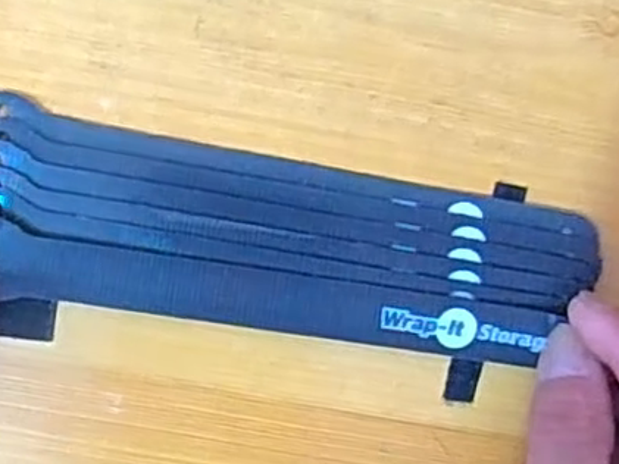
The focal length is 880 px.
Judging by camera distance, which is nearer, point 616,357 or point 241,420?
point 616,357

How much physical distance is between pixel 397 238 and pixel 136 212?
8.2 centimetres

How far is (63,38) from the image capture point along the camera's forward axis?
268 millimetres

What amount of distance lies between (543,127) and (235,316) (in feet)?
0.375

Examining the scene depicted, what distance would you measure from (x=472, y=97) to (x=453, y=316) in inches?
2.73

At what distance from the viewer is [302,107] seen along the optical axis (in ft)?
0.911

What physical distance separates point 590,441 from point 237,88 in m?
0.147

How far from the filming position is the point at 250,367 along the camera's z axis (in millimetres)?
281

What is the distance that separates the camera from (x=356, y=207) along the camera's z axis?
0.280m

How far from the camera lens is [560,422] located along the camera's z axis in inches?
10.13

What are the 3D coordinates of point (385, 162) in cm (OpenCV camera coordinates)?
(2.4, -2.2, 28.3)

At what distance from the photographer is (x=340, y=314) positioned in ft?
0.915

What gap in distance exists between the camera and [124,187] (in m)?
0.272

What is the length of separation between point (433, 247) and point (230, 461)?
0.095m

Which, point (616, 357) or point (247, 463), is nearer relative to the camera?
point (616, 357)

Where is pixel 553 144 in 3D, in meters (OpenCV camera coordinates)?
(0.077, -0.027, 0.287)

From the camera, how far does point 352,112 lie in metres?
0.280

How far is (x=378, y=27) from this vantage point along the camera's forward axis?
0.919 ft

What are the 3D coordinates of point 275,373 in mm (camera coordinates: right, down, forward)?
(-11, 46, 283)

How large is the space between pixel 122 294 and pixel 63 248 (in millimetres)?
23
